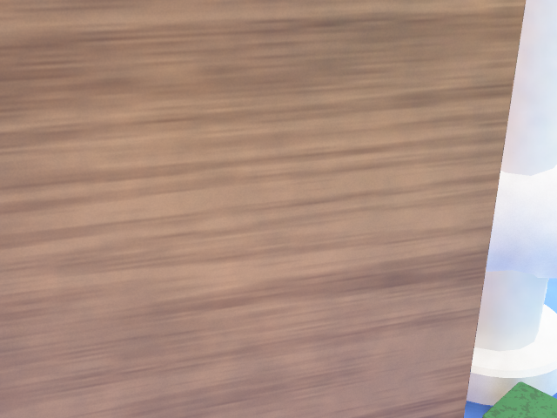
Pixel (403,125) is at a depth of 37.0 cm.
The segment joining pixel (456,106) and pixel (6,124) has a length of 21.8 cm.
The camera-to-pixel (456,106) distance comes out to 37.5 cm.
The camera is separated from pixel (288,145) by 35.6 cm.
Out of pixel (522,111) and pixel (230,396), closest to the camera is pixel (230,396).
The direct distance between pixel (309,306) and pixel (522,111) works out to 22.9 cm.
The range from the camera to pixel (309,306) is 39.9 cm.
